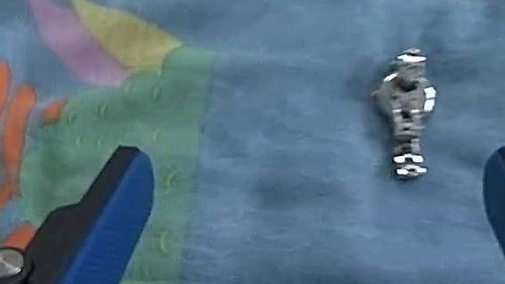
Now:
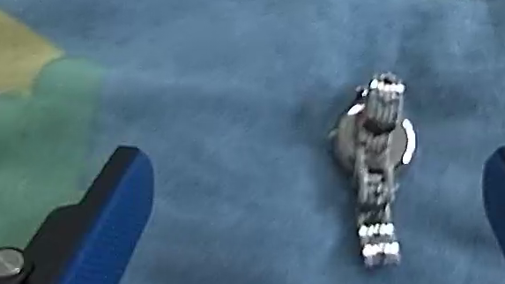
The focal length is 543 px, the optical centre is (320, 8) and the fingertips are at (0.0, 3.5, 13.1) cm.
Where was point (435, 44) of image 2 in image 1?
[447, 32]
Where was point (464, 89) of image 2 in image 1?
[468, 62]
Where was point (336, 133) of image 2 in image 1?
[377, 92]
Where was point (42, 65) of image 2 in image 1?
[168, 51]
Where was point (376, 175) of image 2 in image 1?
[407, 119]
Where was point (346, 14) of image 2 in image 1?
[383, 12]
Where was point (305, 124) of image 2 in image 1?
[356, 85]
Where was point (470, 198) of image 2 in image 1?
[473, 135]
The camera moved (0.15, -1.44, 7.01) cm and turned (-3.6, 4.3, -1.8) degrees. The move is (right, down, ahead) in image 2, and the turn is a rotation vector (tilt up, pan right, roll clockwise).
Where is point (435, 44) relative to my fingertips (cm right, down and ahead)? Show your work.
In image 1: (447, 32)
Lens distortion: small
Without the rotation = (447, 32) rotated by (3.6, -4.3, 1.8) degrees = (404, 1)
Parallax in y = 1 - 44 = -43 px
Pixels from centre = 1 - 8 = -7 px
Depth = (focal length * move down - pixels from centre * move ahead) / parallax = (543 * (-1.44) - (-7) * 7.01) / (-43) = (-781.92 - (-49.07)) / (-43) = -732.85 / (-43) = 17.0 cm
Right of the camera = (x - centre x) * depth / focal length = (435 - 320) * 17.0 / 543 = 3.6 cm
Down from the camera = (y - centre y) * depth / focal length = (44 - 8) * 17.0 / 543 = 1.1 cm
From the fingertips = (right, down, depth) - fingertips = (3.6, 1.1, 17.0) - (0.0, 3.5, 13.1) = (3.6, -2.4, 3.9) cm
If I closed now, would that point be between the fingertips? no
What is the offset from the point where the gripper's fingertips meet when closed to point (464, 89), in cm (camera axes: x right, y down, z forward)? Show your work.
In image 1: (468, 62)
Lens distortion: small
Without the rotation = (468, 62) rotated by (3.6, -4.3, 1.8) degrees = (423, 31)
Parallax in y = 31 - 89 = -58 px
Pixels from centre = 31 - 8 = 23 px
Depth = (focal length * move down - pixels from centre * move ahead) / parallax = (543 * (-1.44) - 23 * 7.01) / (-58) = (-781.92 - 161.23) / (-58) = -943.15 / (-58) = 16.3 cm
Right of the camera ~ 4.5 cm
Down from the camera ~ 2.5 cm
From the fingertips = (right, down, depth) - fingertips = (4.5, 2.5, 16.3) - (0.0, 3.5, 13.1) = (4.5, -1.0, 3.2) cm
If I closed now, would that point be between the fingertips? no
